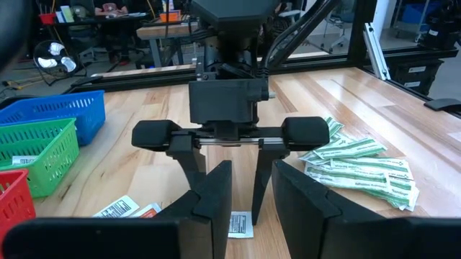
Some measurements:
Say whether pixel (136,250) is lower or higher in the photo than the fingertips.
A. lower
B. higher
A. lower
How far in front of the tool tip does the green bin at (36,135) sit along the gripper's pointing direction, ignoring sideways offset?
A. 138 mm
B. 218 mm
B. 218 mm
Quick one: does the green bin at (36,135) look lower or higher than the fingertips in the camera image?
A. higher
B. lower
A. higher
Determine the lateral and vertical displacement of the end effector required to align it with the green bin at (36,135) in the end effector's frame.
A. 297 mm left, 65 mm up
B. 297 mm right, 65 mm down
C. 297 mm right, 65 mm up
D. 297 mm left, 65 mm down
D. 297 mm left, 65 mm down
